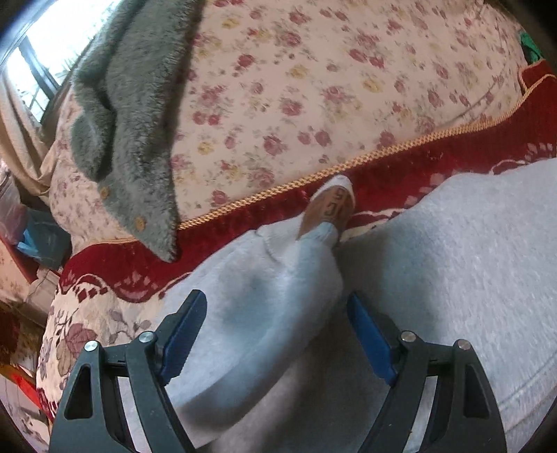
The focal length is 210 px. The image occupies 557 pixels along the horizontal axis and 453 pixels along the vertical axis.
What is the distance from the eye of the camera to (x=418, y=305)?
0.356ft

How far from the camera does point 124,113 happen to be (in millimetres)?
239

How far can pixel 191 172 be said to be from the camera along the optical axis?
0.304 meters

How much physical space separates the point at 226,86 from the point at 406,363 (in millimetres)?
351

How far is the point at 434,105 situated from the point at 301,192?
25.1 cm

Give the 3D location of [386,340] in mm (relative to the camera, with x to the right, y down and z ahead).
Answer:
(44, 42, 69)

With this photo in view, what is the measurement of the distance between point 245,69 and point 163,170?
19.9 cm

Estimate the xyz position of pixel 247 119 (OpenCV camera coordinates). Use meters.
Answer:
(-0.041, -0.160, 0.266)

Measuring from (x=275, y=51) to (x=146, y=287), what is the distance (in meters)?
0.453

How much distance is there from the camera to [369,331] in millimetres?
83

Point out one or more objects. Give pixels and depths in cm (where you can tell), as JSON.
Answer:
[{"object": "pants", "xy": [272, 288]}, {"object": "brown label", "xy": [330, 209], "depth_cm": 13.1}, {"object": "floral cushion", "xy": [330, 87], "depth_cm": 23.2}, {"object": "grey fleece garment", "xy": [139, 114], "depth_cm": 23.7}]

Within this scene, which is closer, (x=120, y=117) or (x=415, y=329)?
(x=415, y=329)

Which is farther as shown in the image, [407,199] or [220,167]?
[220,167]

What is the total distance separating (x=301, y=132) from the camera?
26.0 cm

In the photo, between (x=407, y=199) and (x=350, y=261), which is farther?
(x=407, y=199)

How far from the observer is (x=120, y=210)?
13.05 inches

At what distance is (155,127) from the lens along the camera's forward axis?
0.257 m

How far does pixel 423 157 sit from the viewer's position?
234 mm
